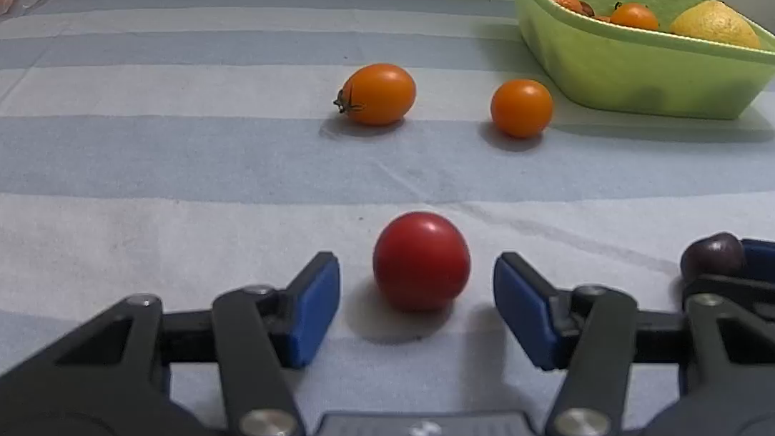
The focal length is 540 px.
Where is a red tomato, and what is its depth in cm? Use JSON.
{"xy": [420, 270], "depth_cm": 14.8}
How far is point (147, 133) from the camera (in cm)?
22.9
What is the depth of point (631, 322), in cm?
9.1
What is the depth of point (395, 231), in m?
0.154
